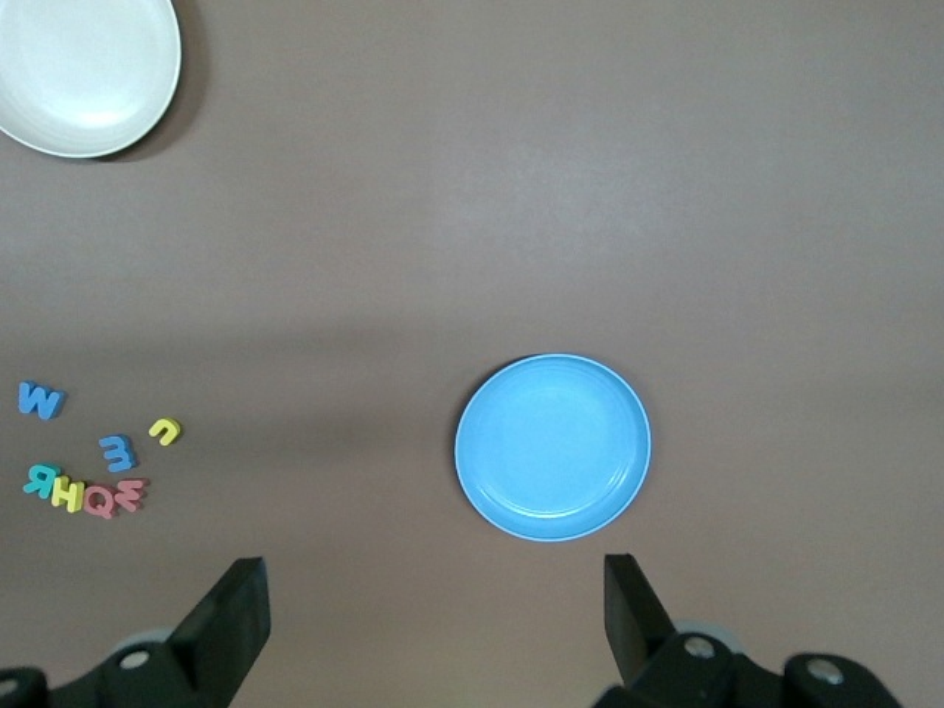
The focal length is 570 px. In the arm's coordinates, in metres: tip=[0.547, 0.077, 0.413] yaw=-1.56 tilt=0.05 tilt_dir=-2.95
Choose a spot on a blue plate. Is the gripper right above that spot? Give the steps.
Blue plate: pixel (552, 446)
Spot straight below the gripper: (456, 348)
Gap right in the image ≈ 0.097 m
Gap up in the image ≈ -0.104 m
Image right, in the arm's axes = (cos(yaw), sin(yaw)) = (cos(-1.56), sin(-1.56)) = (0.011, -1.000)
Image up, in the arm's axes = (-sin(yaw), cos(yaw)) = (1.000, 0.011)
Move = gap right · image right + gap up · image up = 0.097 · (0.011, -1.000) + (-0.104) · (1.000, 0.011) = (-0.103, -0.098) m
Goal = tip + move = (0.547, 0.077) + (-0.103, -0.098) = (0.444, -0.021) m
Length of the move = √((-0.103)² + (-0.098)²) = 0.142 m
Lined up (within 0.02 m)? 0.142 ≥ 0.02, so no
